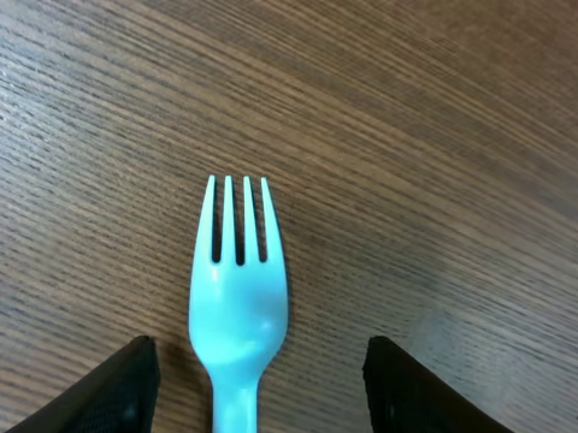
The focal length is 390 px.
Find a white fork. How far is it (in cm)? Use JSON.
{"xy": [239, 300], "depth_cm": 10.7}
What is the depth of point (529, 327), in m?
0.133
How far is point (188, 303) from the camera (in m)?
0.109
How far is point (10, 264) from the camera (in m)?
0.099
